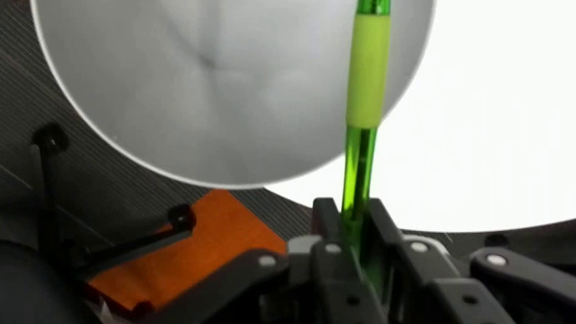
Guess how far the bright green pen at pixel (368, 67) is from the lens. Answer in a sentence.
I'd say 131 mm.

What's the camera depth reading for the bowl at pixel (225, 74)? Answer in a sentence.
It's about 267 mm away.

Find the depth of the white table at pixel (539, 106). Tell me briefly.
316 mm.

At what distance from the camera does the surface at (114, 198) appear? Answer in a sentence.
The depth is 1175 mm.

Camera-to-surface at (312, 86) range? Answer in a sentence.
Its depth is about 267 mm.

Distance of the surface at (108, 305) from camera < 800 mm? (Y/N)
N.

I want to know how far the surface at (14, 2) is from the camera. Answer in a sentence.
The camera is 910 mm from the surface at (14, 2).

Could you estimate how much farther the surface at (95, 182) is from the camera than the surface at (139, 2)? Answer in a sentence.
That's about 915 mm.

